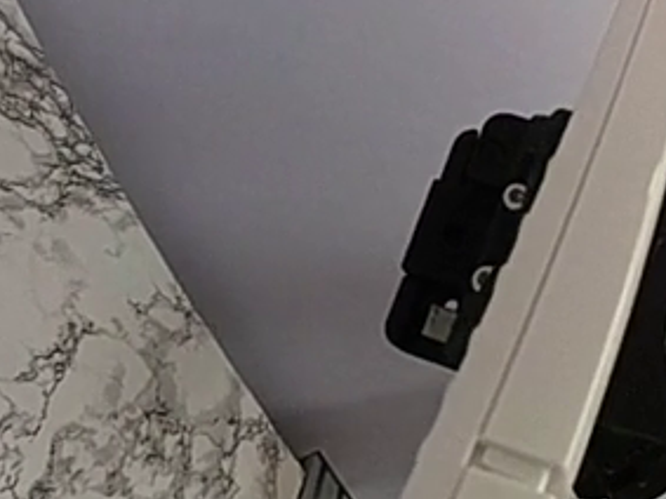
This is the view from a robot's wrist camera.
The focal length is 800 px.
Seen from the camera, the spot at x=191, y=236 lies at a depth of 67.3 centimeters.
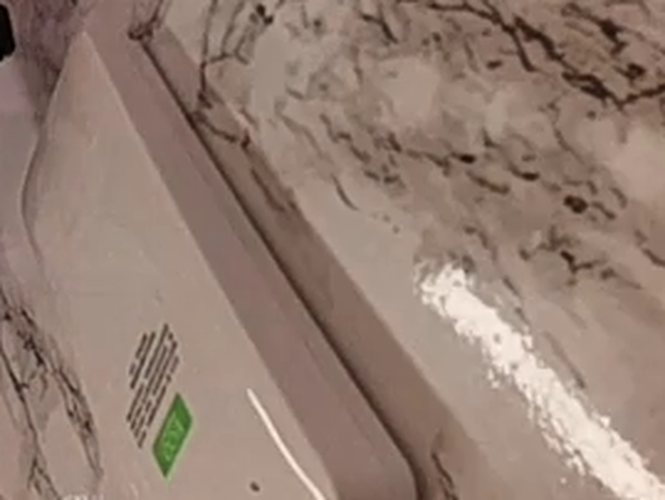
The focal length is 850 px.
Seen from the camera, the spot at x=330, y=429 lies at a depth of 11.4 centimeters.
